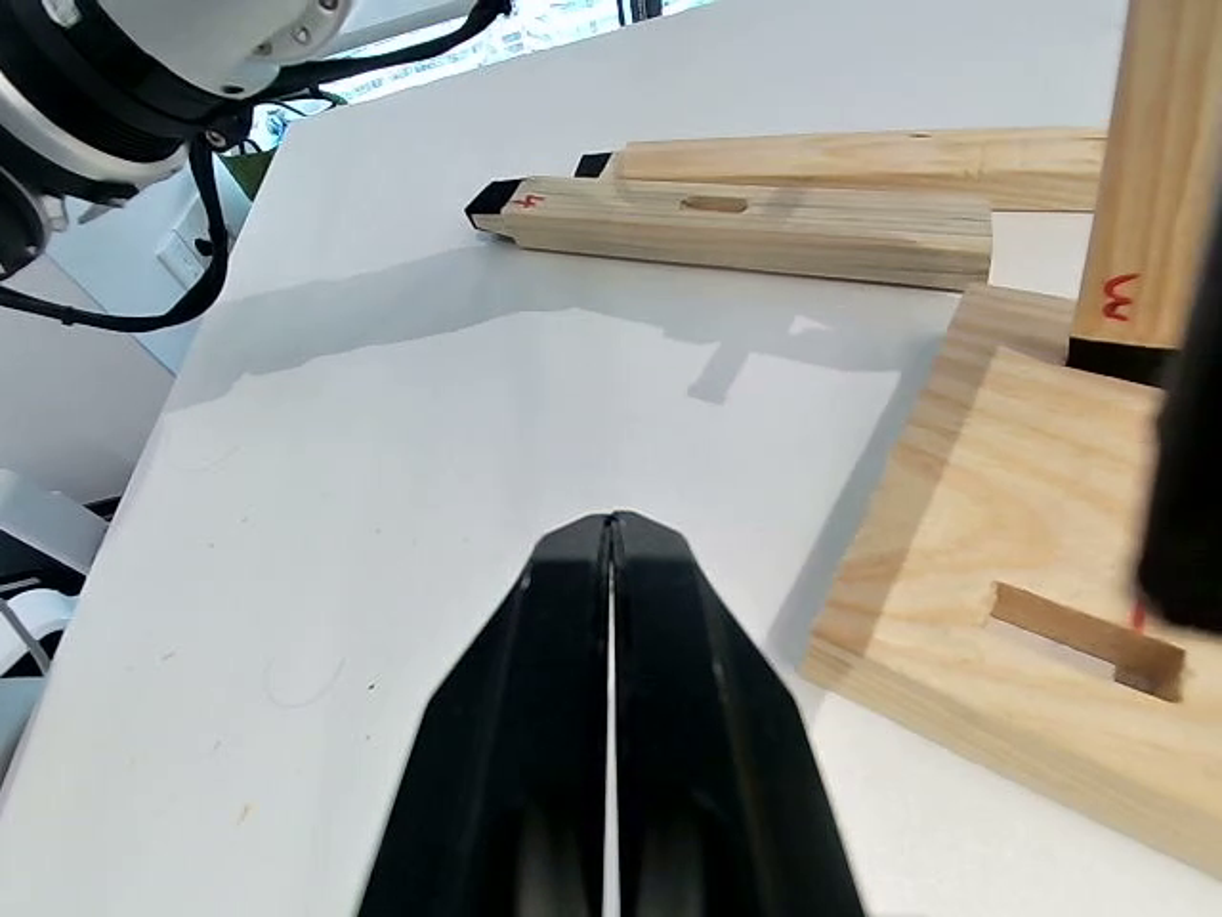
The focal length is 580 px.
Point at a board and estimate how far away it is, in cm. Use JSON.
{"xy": [884, 237], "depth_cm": 22.9}
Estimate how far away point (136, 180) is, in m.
0.197
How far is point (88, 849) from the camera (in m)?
0.176
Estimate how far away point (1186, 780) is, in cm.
10.9
